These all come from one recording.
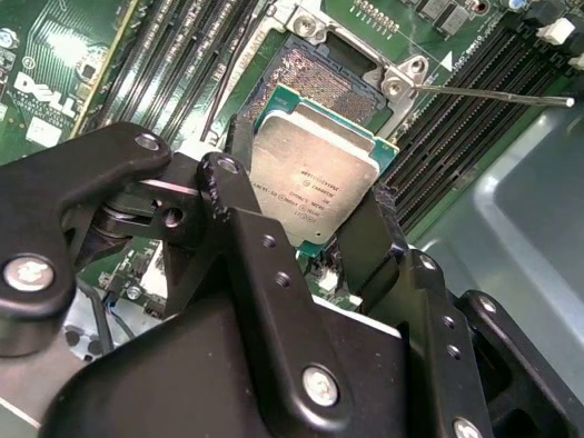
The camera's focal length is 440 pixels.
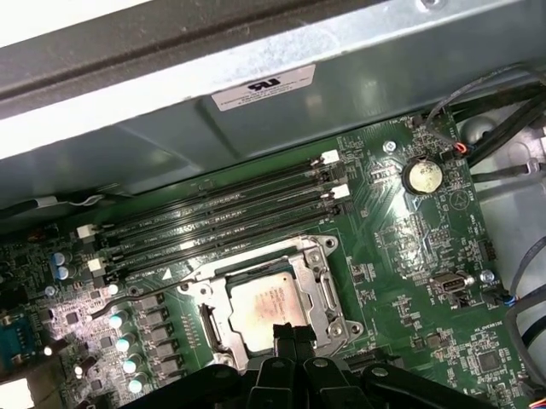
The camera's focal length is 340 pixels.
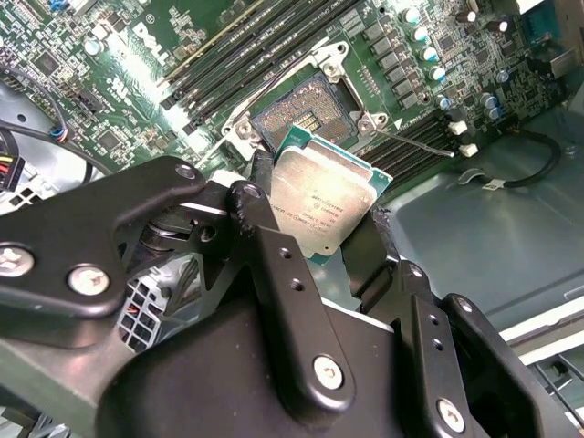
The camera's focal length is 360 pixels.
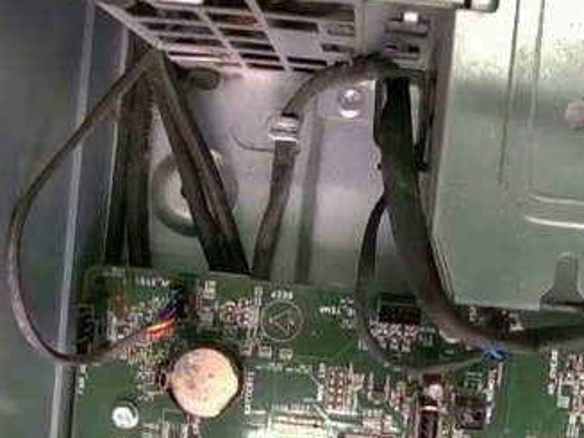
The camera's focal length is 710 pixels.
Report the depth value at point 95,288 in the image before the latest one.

The z-distance from the camera to point 95,288 in the image before the latest one is 6.2 centimeters.

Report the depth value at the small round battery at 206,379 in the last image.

Measured from the camera, the small round battery at 206,379 in the last image is 20.7 centimeters away.

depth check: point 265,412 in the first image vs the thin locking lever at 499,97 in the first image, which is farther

Of point 265,412 in the first image and the thin locking lever at 499,97 in the first image, the more remote from the camera is the thin locking lever at 499,97 in the first image.

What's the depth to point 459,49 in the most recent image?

The estimated depth of point 459,49 in the most recent image from the camera is 12.4 centimeters.

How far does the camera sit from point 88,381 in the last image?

From the look of it, point 88,381 in the last image is 21.7 centimeters from the camera.

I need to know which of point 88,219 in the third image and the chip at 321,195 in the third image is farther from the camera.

In terms of distance to the camera, between point 88,219 in the third image and the chip at 321,195 in the third image the larger belongs to the chip at 321,195 in the third image.

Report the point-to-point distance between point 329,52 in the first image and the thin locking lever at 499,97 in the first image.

A string stretched from point 329,52 in the first image to the thin locking lever at 499,97 in the first image would measure 7.0 centimeters.

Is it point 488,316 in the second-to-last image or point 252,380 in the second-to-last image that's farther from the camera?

Comparing point 488,316 in the second-to-last image with point 252,380 in the second-to-last image, the object at greater depth is point 488,316 in the second-to-last image.

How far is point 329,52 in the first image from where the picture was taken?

Measured from the camera, point 329,52 in the first image is 18.1 centimeters away.

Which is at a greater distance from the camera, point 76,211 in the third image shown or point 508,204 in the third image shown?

When point 76,211 in the third image shown and point 508,204 in the third image shown are compared by camera distance, the farther is point 508,204 in the third image shown.

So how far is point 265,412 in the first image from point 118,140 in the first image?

As the crow flies, point 265,412 in the first image to point 118,140 in the first image is 6.8 centimeters.

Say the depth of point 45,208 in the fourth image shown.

From the look of it, point 45,208 in the fourth image shown is 19.3 centimeters from the camera.

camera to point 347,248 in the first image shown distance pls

The distance between the lens and point 347,248 in the first image shown is 14.8 centimeters.

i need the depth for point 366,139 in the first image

From the lens, point 366,139 in the first image is about 14.0 centimeters away.

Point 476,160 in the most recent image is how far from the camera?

Point 476,160 in the most recent image appears at a camera distance of 12.3 centimeters.

